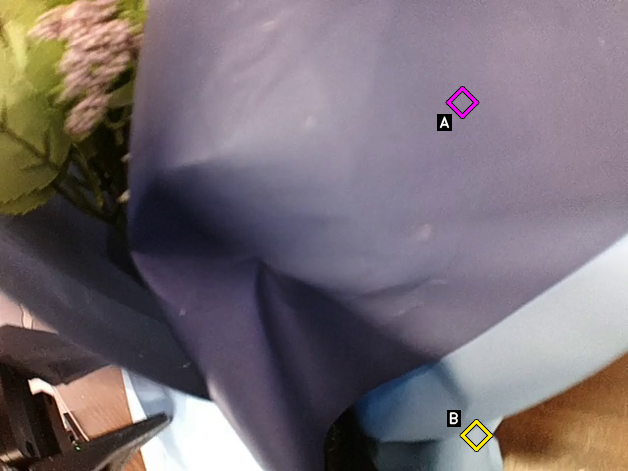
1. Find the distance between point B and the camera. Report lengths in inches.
3.3
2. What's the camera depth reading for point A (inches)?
3.5
